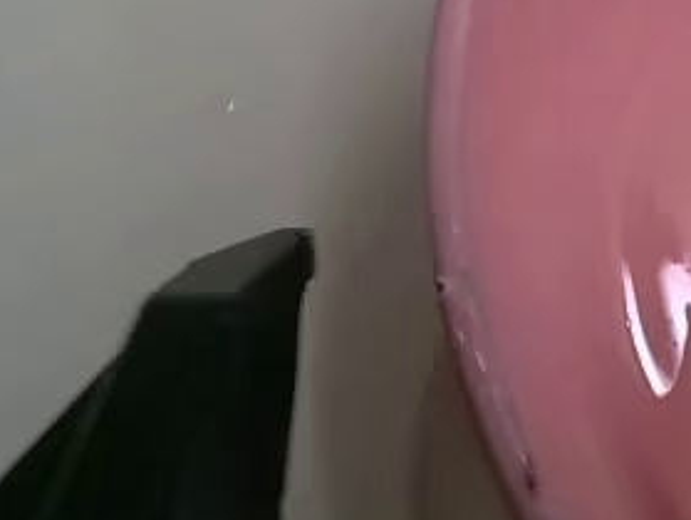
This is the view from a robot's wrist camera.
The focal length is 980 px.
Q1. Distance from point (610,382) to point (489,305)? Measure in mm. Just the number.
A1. 41

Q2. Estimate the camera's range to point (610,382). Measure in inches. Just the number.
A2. 4.3

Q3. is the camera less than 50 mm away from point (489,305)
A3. no

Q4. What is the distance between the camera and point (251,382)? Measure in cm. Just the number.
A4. 8.0

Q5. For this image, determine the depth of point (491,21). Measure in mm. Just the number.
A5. 82

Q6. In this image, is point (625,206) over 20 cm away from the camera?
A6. no

